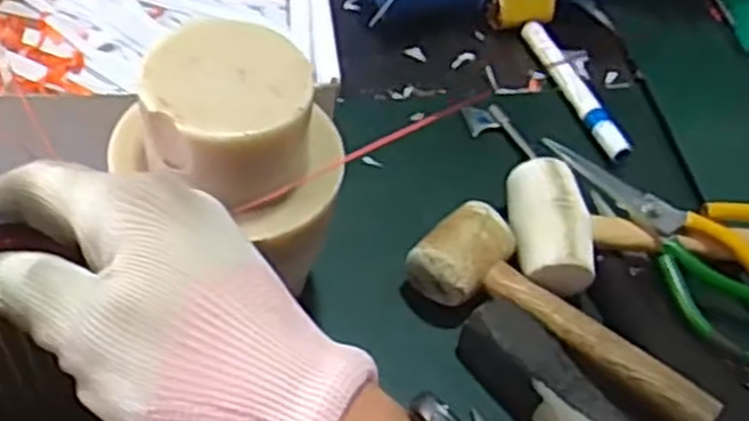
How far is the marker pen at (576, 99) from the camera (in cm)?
59.3
